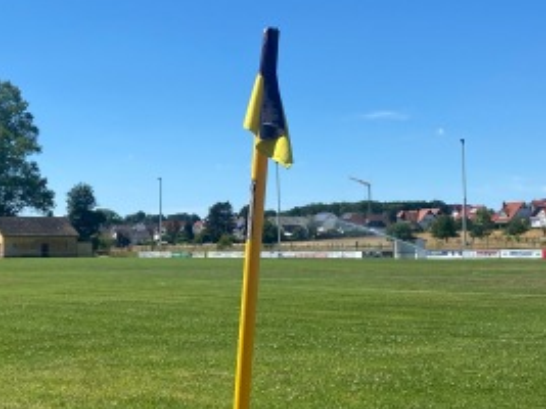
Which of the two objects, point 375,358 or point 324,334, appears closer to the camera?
point 375,358

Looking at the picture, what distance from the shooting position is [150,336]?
46.4 feet

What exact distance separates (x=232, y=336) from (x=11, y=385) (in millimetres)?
5699

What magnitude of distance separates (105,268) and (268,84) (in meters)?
52.1

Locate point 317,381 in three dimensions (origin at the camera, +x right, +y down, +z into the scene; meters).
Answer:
(0.51, 2.04, 9.66)

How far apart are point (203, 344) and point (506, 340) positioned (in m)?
4.87

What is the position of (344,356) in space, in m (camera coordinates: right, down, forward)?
(0.99, 2.14, 11.77)

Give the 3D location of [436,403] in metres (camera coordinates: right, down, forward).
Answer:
(1.58, 1.95, 8.25)

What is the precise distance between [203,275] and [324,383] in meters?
35.3

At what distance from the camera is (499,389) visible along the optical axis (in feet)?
29.8

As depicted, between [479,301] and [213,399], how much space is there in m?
15.8

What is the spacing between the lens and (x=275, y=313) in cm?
1911

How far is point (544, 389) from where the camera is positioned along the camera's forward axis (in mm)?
9129

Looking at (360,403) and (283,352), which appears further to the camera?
(283,352)

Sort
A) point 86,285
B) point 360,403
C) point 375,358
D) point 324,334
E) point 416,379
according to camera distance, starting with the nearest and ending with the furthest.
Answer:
point 360,403 → point 416,379 → point 375,358 → point 324,334 → point 86,285

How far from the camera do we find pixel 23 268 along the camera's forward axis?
181 ft

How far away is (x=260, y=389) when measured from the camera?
9087mm

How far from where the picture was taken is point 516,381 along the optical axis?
31.6ft

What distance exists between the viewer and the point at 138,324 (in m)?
16.3

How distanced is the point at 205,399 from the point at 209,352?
3698 millimetres

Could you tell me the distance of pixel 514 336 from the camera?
14.3 meters

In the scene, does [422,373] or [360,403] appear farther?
[422,373]

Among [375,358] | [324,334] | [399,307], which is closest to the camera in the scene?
[375,358]
